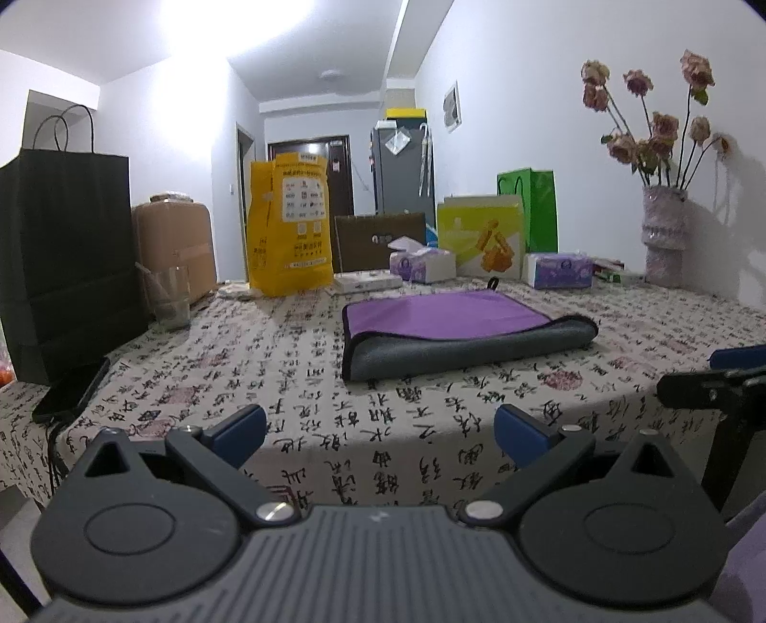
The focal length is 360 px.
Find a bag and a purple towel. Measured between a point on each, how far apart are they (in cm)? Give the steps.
Bag: at (81, 295), depth ≈ 38.4 cm
Purple towel: at (479, 312), depth ≈ 52.3 cm
Gap across the image ≈ 58.7 cm
Depth gap = 52.3 - 38.4 = 13.9 cm
Straight-line distance = √(gap across the image² + depth gap²) = √(58.7² + 13.9²) = 60.3 cm
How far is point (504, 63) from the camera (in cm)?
143.4
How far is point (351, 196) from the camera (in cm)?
490.9
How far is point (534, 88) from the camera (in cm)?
124.3
